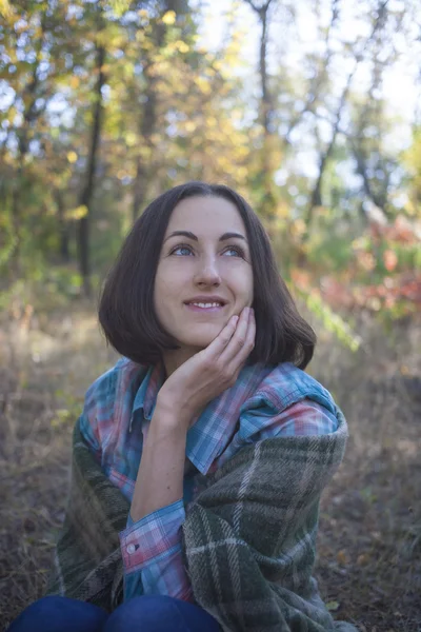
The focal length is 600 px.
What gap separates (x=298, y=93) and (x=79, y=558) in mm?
6114

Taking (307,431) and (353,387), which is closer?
(307,431)

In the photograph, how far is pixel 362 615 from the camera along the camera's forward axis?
2328 mm

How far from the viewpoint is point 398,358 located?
16.7 feet

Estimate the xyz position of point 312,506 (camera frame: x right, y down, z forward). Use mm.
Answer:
(279, 522, 1646)

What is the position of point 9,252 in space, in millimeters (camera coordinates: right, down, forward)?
(-1796, -570, 5367)

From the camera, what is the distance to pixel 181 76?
5035 mm

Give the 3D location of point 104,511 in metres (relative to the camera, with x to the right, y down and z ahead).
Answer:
(-0.32, 0.59, 1.80)

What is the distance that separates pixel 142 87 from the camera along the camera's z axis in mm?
5969

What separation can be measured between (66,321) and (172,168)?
2.00 meters

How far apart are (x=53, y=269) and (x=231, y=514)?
813 centimetres

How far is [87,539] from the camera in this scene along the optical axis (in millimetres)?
1917

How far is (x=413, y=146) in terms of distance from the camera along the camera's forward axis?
6500mm

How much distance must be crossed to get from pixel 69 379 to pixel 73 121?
4.40 m

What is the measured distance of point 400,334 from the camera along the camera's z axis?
5582 millimetres

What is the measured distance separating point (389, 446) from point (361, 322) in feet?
8.07

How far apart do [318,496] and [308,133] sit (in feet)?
20.7

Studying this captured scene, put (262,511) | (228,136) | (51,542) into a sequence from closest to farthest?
(262,511) → (51,542) → (228,136)

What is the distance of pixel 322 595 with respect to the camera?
2.44 m

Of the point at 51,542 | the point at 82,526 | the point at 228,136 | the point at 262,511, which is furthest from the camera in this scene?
the point at 228,136

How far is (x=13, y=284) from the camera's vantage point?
5707mm

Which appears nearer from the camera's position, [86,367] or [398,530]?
[398,530]

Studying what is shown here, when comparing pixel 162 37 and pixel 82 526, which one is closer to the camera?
pixel 82 526
